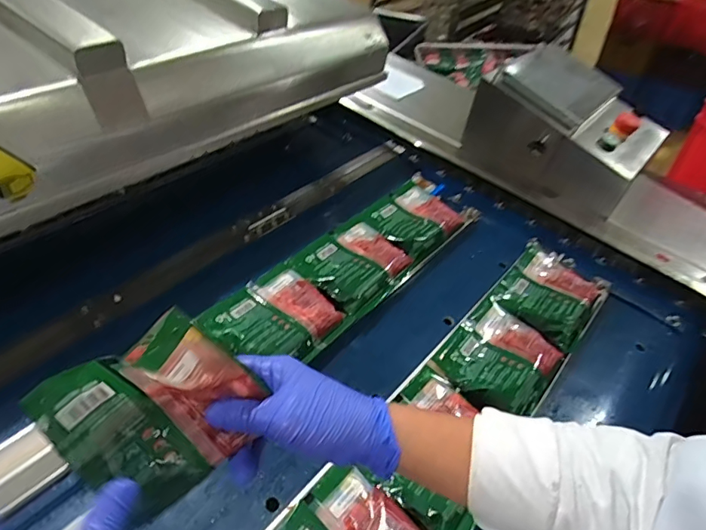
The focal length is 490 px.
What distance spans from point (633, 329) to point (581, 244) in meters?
0.176

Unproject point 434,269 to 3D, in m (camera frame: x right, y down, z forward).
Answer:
(0.119, 0.006, 0.713)

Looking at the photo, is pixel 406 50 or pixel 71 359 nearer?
pixel 71 359

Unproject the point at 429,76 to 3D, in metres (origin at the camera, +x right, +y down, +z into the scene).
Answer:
(0.192, -0.472, 1.217)

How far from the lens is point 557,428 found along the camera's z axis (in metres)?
0.336

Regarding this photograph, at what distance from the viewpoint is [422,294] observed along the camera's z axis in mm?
678

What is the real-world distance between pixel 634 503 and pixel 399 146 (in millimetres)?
776

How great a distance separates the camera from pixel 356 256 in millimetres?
679

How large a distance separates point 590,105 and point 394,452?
0.955 meters

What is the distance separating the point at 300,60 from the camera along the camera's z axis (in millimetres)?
700

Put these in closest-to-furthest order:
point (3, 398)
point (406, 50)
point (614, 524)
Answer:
point (614, 524) < point (3, 398) < point (406, 50)

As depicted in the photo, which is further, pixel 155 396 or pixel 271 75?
pixel 271 75

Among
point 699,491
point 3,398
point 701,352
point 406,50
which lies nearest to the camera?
point 699,491

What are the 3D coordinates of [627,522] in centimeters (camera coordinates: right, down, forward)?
(16.6, 15.6, 29.3)

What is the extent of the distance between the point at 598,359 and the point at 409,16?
7.332ft

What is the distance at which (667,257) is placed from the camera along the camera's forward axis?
0.786 m

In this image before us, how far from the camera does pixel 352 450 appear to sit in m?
0.331

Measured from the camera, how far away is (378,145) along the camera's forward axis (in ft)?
3.171

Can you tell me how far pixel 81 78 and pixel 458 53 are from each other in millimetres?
2058

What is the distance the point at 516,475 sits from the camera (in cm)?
31.5

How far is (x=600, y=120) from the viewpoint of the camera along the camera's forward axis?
918 mm

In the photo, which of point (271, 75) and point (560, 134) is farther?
point (560, 134)

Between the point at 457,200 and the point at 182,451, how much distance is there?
2.203 feet
